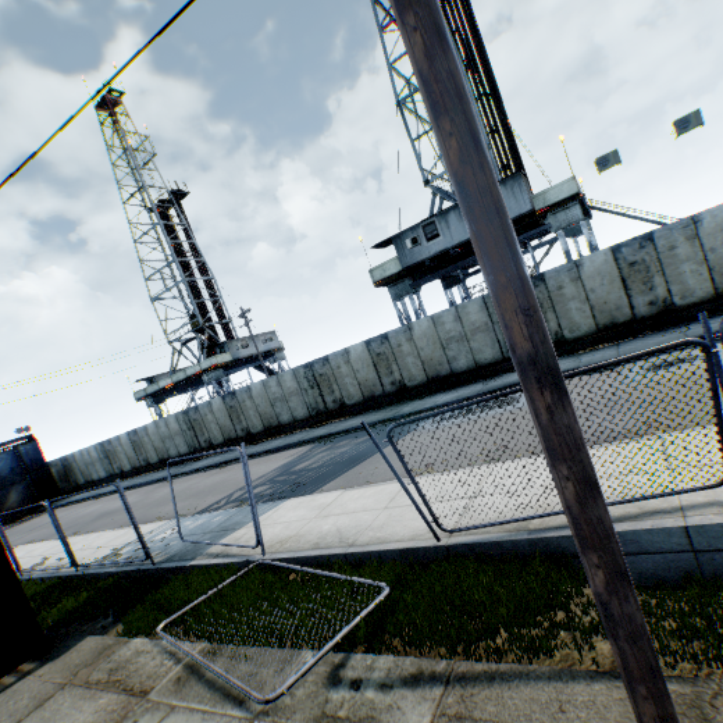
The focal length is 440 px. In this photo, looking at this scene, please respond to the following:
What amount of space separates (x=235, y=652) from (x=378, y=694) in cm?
243

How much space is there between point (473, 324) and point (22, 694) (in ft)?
56.9

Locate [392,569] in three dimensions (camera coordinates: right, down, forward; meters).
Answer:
(0.45, 3.01, 6.24)

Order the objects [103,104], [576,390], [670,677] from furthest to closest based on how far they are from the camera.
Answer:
[103,104] > [576,390] > [670,677]

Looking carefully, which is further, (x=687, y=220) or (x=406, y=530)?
(x=687, y=220)

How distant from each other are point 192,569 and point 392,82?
1059 inches

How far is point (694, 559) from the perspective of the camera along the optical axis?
4.78 meters

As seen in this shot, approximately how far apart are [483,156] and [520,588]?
464cm

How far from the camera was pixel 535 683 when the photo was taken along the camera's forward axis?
11.5 feet

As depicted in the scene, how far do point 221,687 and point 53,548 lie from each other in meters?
16.5

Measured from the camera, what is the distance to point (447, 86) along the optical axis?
218cm

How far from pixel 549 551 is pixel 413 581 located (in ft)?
5.97

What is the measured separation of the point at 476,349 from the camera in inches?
760

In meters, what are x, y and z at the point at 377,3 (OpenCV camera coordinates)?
(0.95, -20.83, 27.21)

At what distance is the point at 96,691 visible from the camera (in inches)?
230

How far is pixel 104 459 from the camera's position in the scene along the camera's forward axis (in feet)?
117

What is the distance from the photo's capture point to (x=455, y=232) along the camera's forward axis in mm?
22302

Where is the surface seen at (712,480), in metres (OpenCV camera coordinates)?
(4.41, 1.50, 5.43)

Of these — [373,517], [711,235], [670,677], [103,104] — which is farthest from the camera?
[103,104]

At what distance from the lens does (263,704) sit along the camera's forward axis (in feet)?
14.5

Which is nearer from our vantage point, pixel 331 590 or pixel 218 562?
pixel 331 590

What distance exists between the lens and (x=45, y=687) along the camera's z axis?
6.47 m

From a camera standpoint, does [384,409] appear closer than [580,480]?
No
